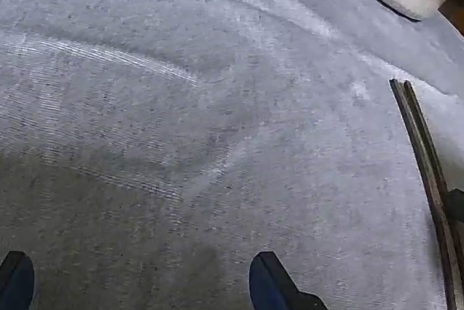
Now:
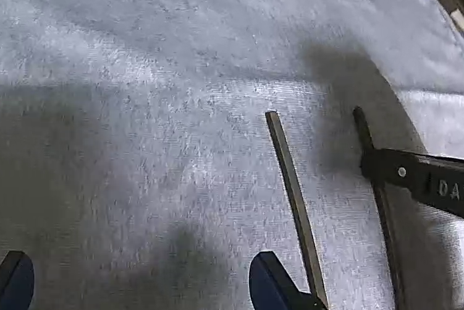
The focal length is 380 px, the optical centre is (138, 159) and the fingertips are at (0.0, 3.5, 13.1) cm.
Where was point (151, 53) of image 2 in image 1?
[328, 21]
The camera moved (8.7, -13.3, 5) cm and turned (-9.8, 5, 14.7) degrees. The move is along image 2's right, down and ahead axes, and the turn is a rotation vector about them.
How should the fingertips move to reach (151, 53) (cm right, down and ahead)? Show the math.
Same point in image 1: (328, 21)
Lens distortion: too large to triangulate
Depth by eye ≈ 21.0 cm
Right of the camera ≈ 0.8 cm
Down from the camera ≈ -6.0 cm
From the fingertips = (right, down, depth) - fingertips = (0.8, -6.0, 21.0) - (0.0, 3.5, 13.1) = (0.8, -9.5, 7.9) cm
If I closed now, would that point be between the fingertips? no
